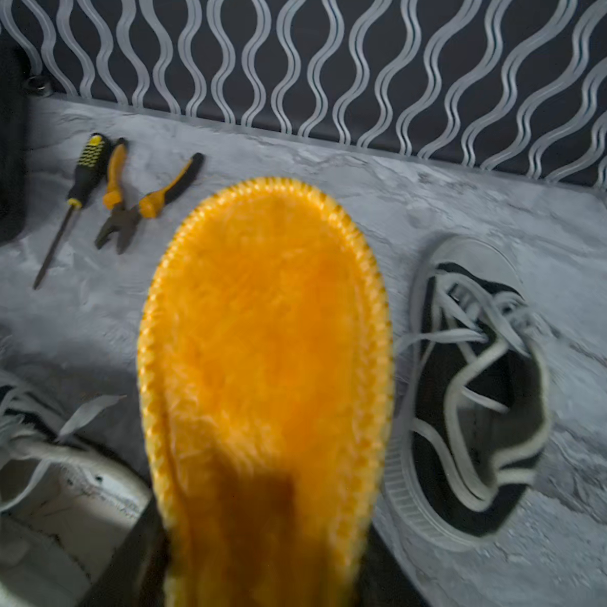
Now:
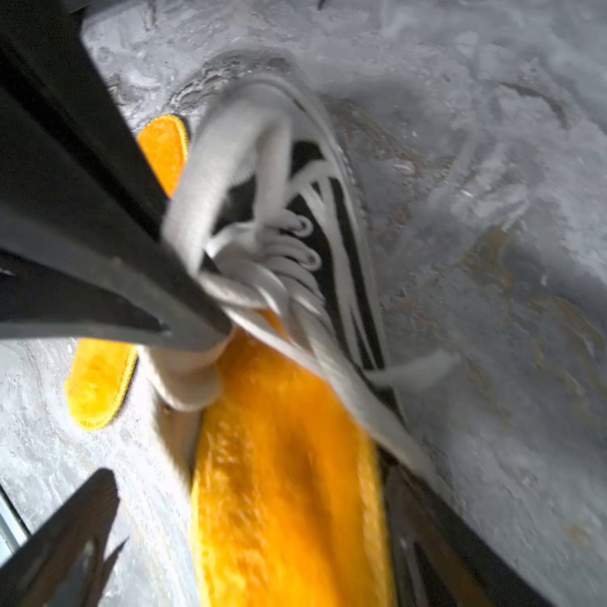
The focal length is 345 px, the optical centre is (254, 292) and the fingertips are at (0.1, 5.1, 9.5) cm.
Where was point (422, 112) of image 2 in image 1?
[109, 362]
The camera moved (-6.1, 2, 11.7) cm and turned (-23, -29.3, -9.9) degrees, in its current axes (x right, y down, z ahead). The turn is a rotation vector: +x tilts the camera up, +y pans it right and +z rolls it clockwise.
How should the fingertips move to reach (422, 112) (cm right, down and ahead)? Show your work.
In image 1: (109, 362)
Lens distortion: small
Corrected for the turn = (109, 362) rotated by (23, 29.3, 9.9) degrees = (297, 210)
Disparity in x = 297 - 422 = -125 px
Pixels from centre = 297 - 254 = 43 px
Depth = (focal length * move right - pixels from centre * move ahead) / disparity = (345 * (-6.1) - 43 * 11.7) / (-125) = (-2104.5 - 503.1) / (-125) = -2607.6 / (-125) = 20.9 cm
Right of the camera ≈ 10.1 cm
Down from the camera ≈ -10.2 cm
Offset = (right, down, depth) - fingertips = (10.1, -10.2, 20.9) - (0.1, 5.1, 9.5) = (10.0, -15.3, 11.4) cm
Between the fingers? no
